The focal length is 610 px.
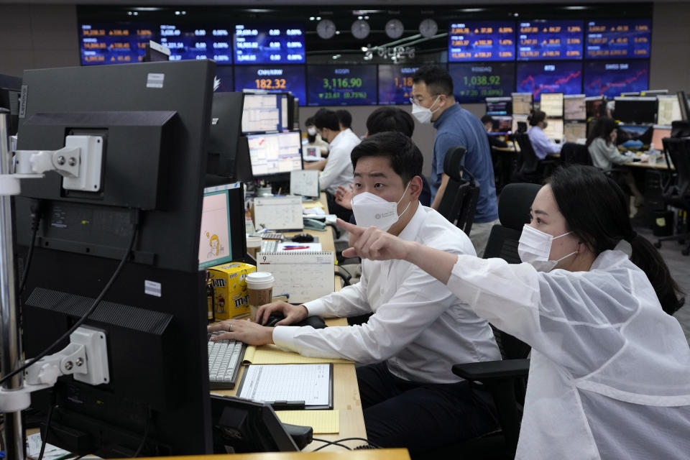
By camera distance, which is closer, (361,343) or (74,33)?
(361,343)

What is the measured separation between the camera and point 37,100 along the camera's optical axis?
1.01m

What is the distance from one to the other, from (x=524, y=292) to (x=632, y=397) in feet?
1.03

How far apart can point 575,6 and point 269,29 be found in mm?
4911

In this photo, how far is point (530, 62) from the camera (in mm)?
9961

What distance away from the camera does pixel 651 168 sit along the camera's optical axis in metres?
6.87

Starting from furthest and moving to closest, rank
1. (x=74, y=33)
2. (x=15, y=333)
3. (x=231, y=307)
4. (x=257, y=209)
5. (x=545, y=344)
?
(x=74, y=33) → (x=257, y=209) → (x=231, y=307) → (x=545, y=344) → (x=15, y=333)

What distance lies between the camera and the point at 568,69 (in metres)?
9.94

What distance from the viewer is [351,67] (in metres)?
9.80

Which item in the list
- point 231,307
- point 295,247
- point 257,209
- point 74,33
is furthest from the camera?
point 74,33

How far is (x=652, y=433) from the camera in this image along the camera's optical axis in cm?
118

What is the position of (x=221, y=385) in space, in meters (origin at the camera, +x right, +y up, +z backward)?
(-0.29, -0.36, -1.42)

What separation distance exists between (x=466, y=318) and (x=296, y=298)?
615mm

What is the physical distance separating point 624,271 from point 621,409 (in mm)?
270

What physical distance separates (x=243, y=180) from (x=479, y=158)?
137 centimetres

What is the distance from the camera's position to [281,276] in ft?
6.81

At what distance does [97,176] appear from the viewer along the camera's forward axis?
2.75 ft

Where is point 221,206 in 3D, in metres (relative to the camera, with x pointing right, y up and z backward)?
(-0.37, 0.07, -1.84)

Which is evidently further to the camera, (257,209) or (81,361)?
(257,209)

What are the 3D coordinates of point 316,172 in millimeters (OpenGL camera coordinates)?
(-205, 413, -4434)

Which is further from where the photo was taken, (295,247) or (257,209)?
(257,209)

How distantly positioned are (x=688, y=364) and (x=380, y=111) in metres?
3.10

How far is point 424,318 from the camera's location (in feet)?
5.40
